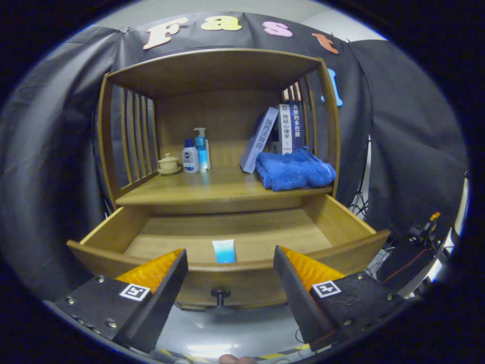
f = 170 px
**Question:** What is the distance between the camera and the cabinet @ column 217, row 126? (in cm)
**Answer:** about 60.8 cm

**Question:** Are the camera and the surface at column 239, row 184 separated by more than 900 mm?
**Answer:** no

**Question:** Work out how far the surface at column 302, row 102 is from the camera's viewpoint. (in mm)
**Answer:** about 444 mm

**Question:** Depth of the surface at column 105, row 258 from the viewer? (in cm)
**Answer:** about 14.2 cm

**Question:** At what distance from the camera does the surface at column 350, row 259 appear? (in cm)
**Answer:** about 16.7 cm

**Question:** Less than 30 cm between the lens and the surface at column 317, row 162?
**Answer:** no

